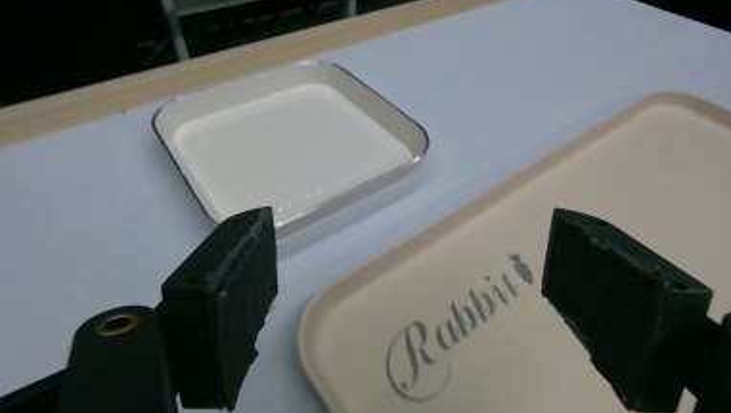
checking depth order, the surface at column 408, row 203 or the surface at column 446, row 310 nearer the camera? surface at column 446, row 310
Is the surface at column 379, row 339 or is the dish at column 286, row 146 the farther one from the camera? dish at column 286, row 146
